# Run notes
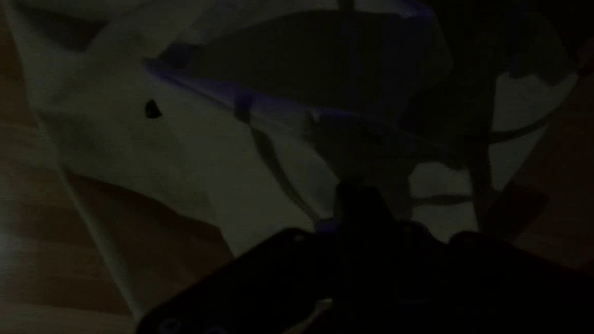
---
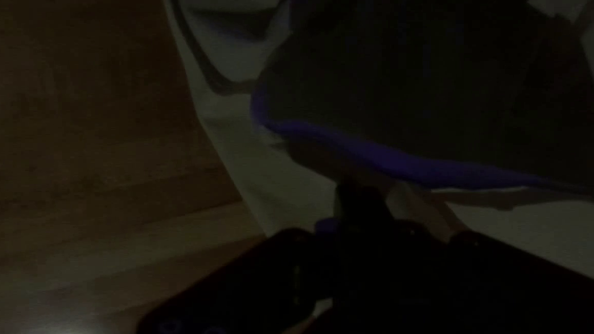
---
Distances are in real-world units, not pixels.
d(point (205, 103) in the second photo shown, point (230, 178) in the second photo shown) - 0.05 m
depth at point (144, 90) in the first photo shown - 0.22 m
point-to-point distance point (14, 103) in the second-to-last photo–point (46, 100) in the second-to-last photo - 0.02 m
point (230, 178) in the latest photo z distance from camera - 0.24 m
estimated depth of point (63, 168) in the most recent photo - 0.22 m
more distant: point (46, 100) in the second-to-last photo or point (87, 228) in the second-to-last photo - point (87, 228) in the second-to-last photo
